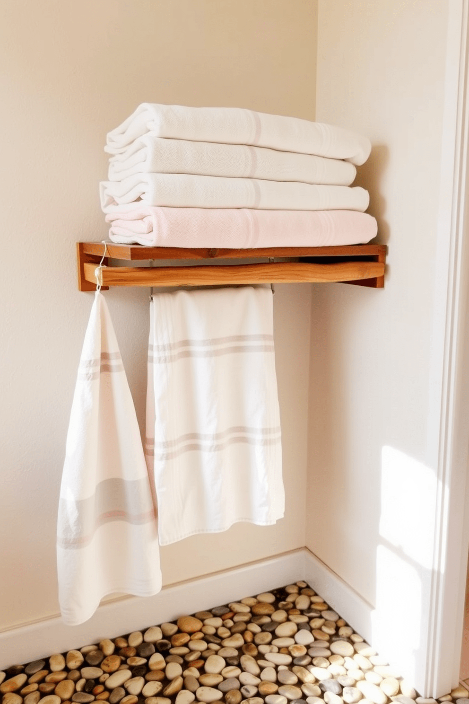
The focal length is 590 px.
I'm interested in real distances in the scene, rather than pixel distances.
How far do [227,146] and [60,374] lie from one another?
64cm

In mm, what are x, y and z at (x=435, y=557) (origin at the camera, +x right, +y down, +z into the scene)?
(444, 454, 1312)

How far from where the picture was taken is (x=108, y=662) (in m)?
1.47

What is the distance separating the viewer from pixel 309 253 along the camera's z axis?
4.24 ft

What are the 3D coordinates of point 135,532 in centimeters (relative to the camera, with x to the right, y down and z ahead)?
(-23, 42, 137)

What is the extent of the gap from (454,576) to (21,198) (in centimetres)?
127

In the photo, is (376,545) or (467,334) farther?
(376,545)

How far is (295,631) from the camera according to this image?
1.60m

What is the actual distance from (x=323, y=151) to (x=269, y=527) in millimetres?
1075

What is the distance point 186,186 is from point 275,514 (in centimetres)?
83

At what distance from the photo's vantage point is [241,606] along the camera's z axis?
170 centimetres

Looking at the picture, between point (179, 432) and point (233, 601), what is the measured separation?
650 millimetres

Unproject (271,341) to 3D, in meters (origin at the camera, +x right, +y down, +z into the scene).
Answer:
(0.09, -0.02, 1.44)

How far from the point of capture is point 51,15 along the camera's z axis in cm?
125

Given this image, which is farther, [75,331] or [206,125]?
[75,331]

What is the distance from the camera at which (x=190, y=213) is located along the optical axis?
1122 millimetres

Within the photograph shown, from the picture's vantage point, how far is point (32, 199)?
1.29 metres

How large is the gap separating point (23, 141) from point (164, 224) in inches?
16.6

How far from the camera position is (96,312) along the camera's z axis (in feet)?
4.06

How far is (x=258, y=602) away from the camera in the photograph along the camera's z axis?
5.68ft
